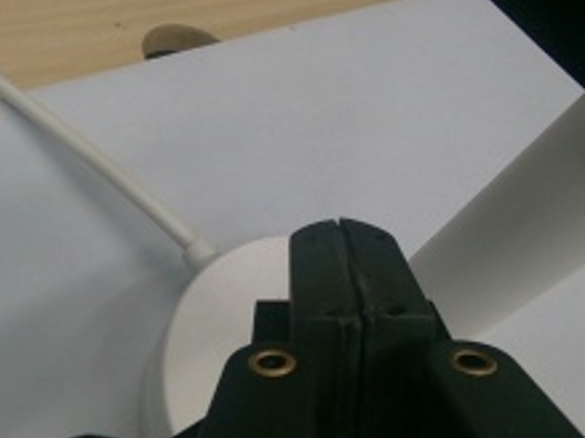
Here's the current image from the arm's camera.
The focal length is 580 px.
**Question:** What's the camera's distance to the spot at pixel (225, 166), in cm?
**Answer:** approx. 23.8 cm

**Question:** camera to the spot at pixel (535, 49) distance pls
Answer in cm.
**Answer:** approx. 41.3 cm

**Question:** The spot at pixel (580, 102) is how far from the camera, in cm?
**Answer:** approx. 8.8 cm

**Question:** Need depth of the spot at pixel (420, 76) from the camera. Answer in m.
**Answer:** approx. 0.335 m

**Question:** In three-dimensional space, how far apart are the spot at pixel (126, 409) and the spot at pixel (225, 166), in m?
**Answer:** approx. 0.107 m

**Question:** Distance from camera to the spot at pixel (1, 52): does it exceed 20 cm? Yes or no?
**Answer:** yes

